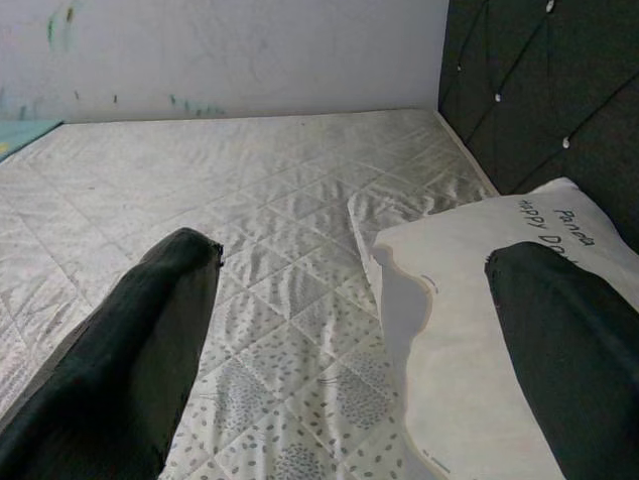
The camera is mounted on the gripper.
Input: Is the point at (x=190, y=37) more in the foreground than the point at (x=424, y=263)? (Y/N)
Output: N
Input: Tell me the distance from the viewpoint to the point at (x=456, y=94).
Output: 43.0 inches from the camera.
Input: Distance between the point at (x=287, y=17) and the point at (x=455, y=254) please
Output: About 38.4 inches.
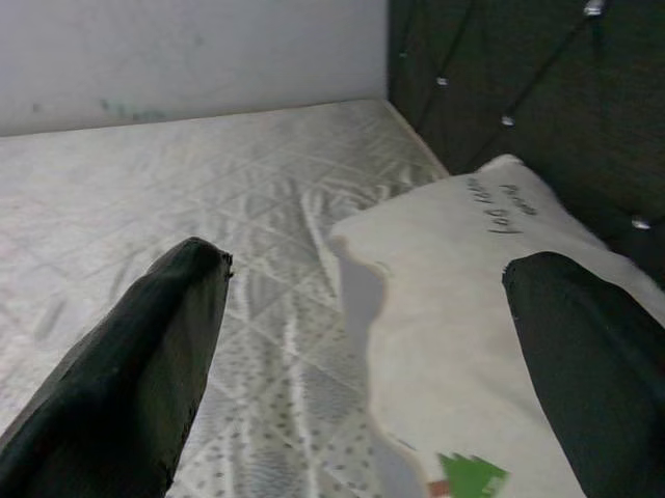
Input: Is the point at (x=286, y=234) more in the foreground than the point at (x=515, y=94)? (Y/N)
Output: N
Input: Tell me the distance from the viewpoint to the point at (x=182, y=255).
Output: 3.4 inches from the camera.
Input: Distance between the point at (x=515, y=94) and the point at (x=286, y=234) please
Output: About 17.5 inches.
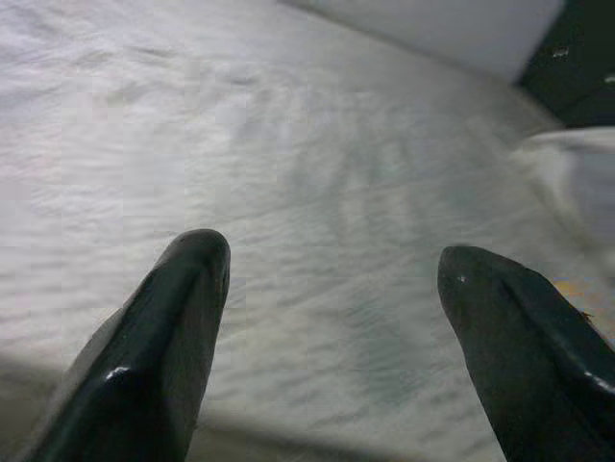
Input: Is the point at (x=318, y=403) more in the foreground than the point at (x=346, y=330)? (Y/N)
Output: Y
Input: Tell me the distance from the viewpoint to the point at (x=282, y=211).
Output: 15.3 inches from the camera.
Input: Distance between the point at (x=312, y=352) and the point at (x=234, y=380) please
Output: About 2.3 inches.
